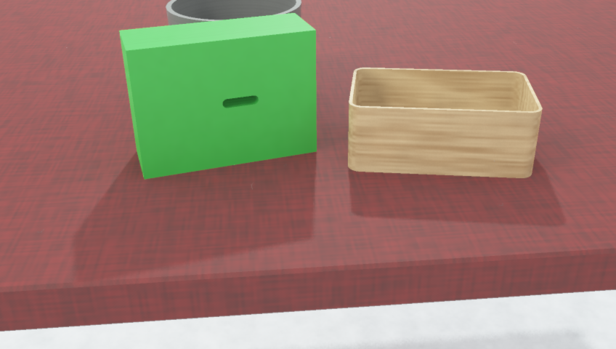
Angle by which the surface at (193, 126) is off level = 90°
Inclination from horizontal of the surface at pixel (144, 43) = 0°
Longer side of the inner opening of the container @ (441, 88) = 4.8 inches
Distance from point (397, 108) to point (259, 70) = 3.8 inches
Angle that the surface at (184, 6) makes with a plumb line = 2°
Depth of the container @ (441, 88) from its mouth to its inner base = 1.8 inches
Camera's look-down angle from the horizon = 28°
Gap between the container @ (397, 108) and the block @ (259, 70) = 0.9 inches
